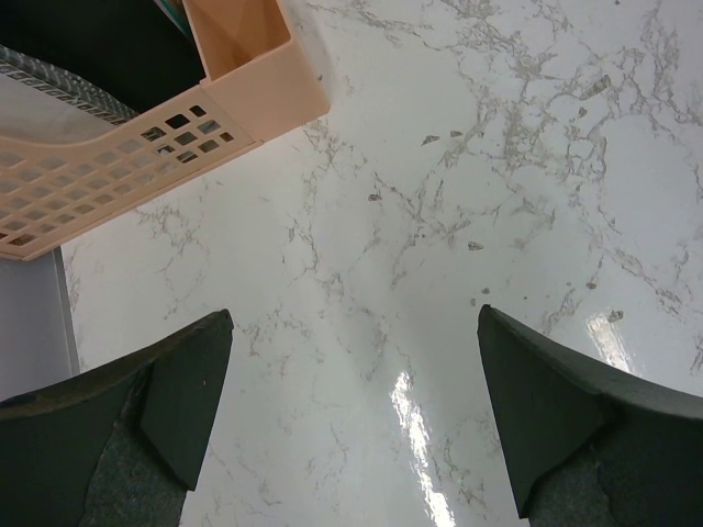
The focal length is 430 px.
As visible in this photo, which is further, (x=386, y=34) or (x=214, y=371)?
(x=386, y=34)

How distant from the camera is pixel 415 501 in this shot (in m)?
0.296

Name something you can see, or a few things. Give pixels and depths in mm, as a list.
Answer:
- peach organiser (132, 143): 309 mm

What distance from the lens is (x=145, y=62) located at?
0.972 feet

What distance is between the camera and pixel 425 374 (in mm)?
309

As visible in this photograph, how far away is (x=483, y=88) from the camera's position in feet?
1.099

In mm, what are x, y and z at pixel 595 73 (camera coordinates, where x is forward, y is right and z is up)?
(318, 178, 144)

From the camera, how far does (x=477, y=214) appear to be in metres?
0.320

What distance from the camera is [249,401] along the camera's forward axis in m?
0.333

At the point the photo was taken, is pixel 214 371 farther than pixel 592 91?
No

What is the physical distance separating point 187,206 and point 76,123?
0.354 feet

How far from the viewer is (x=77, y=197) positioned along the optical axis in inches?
13.57

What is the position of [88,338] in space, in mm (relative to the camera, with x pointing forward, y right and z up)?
(373, -236, -64)

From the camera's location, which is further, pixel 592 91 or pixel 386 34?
pixel 386 34

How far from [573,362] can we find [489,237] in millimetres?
231

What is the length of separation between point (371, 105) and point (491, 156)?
0.106m

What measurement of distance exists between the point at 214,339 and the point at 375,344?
0.201 m

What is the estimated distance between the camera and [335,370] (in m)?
0.323
